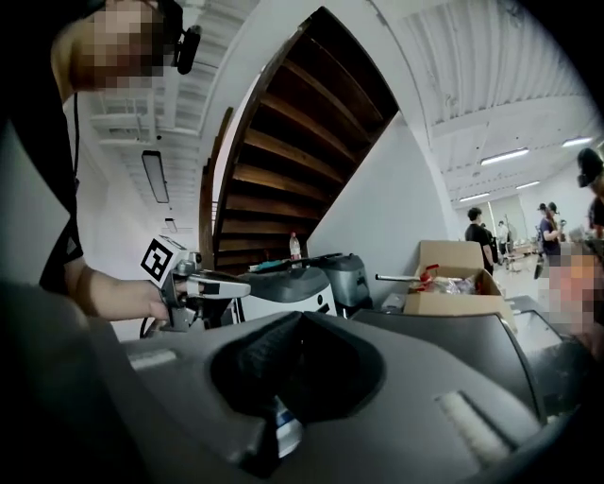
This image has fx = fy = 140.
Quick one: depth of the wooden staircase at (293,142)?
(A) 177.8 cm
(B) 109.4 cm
B
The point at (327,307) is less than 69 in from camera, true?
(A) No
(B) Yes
B
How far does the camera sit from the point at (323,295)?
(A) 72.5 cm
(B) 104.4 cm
A
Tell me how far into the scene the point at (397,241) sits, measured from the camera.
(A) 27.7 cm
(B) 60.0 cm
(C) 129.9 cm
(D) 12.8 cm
C
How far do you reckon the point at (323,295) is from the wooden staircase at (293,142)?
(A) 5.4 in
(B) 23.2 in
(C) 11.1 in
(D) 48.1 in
D
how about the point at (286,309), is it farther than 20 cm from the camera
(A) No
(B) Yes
B
